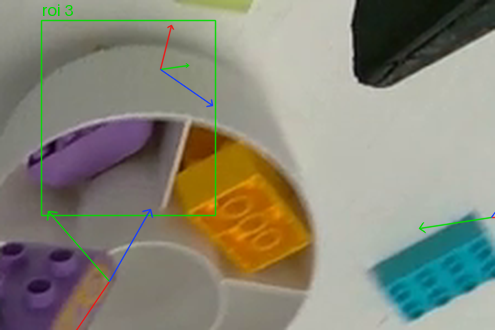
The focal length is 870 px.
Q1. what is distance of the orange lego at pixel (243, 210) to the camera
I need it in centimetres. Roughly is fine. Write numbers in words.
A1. Thirty-five centimetres

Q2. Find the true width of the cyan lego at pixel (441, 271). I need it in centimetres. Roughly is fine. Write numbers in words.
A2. Four centimetres

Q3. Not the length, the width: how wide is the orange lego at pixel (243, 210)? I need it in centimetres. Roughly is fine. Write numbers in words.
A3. Four centimetres

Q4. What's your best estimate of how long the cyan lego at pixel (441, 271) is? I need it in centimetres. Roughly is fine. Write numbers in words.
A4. Six centimetres

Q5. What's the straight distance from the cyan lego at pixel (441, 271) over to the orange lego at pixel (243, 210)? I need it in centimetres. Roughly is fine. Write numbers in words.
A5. Eighteen centimetres

